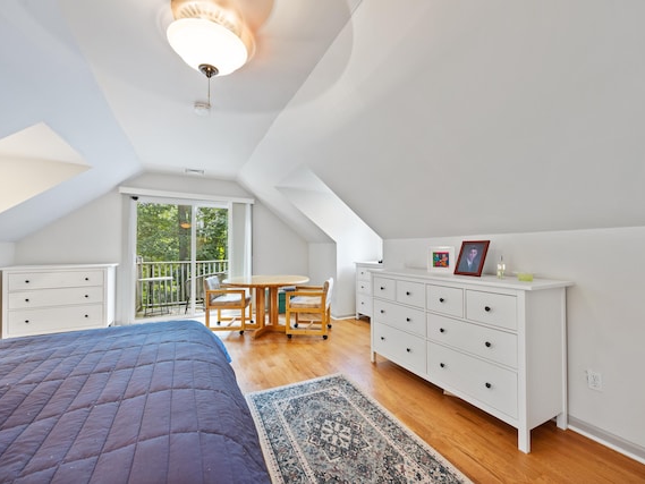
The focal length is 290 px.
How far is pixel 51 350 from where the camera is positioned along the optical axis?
143cm

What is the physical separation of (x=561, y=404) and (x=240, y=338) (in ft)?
10.5

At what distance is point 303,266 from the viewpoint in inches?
221

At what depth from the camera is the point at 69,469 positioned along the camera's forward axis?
0.69 meters

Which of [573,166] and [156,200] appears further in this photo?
[156,200]

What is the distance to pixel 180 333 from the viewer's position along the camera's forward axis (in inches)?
66.0

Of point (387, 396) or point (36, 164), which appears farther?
point (36, 164)

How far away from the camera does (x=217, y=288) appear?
3991 millimetres

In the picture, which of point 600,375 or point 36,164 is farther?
point 36,164

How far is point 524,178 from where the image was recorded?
1.73 m

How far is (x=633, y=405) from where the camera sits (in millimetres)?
1515

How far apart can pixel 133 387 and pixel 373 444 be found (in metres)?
1.31

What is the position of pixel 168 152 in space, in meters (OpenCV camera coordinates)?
(-1.84, -1.07, 3.56)

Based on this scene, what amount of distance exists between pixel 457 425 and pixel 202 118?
309 centimetres

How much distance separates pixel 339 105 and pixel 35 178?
2995mm

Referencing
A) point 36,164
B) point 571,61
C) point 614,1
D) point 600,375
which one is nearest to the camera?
point 614,1

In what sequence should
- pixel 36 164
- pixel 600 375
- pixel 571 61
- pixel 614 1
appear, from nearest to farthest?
pixel 614 1, pixel 571 61, pixel 600 375, pixel 36 164

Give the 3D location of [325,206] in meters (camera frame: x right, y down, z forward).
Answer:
(0.06, -0.54, 4.49)

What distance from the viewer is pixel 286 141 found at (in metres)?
2.95

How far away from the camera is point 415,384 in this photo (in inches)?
93.7

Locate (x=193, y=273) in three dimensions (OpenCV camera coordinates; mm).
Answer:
(-2084, 516, 4797)

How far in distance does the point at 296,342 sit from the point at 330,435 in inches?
69.8

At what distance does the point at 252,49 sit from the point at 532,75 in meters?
1.41
